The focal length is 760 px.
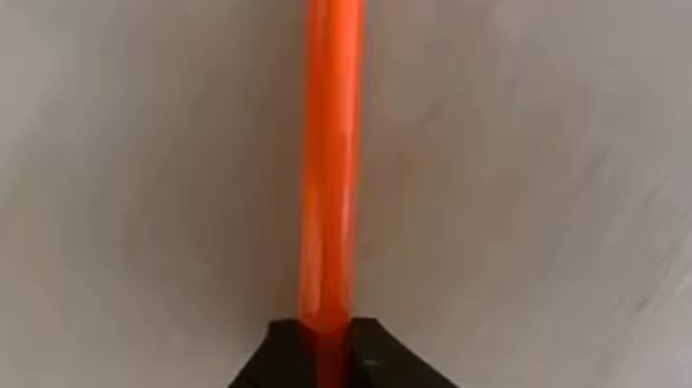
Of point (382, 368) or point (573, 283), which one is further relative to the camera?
point (573, 283)

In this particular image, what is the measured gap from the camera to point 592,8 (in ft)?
0.353

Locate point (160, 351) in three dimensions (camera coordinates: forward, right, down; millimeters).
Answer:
(107, -27, 23)

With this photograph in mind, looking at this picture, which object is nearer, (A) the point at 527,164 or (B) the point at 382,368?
(B) the point at 382,368

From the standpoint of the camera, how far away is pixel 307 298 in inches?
4.13

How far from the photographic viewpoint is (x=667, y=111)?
0.370ft

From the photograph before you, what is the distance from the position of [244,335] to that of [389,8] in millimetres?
50

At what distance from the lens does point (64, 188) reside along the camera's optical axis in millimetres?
100

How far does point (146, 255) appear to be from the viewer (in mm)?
104

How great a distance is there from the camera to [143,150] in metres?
0.101

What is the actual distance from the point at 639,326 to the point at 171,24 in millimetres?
82

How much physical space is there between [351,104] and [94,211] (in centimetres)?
3.8

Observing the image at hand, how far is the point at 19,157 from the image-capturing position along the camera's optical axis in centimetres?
9.8

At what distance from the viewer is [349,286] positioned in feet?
0.347

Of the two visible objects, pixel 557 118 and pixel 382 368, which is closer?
pixel 382 368

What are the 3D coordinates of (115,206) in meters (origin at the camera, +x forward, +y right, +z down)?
(0.101, -0.032, 0.002)

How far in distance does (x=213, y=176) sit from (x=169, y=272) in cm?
1.5

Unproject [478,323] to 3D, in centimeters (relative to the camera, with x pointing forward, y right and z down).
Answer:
(11.5, 1.9, 1.9)

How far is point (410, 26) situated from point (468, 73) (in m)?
0.010

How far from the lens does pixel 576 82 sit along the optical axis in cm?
11.0
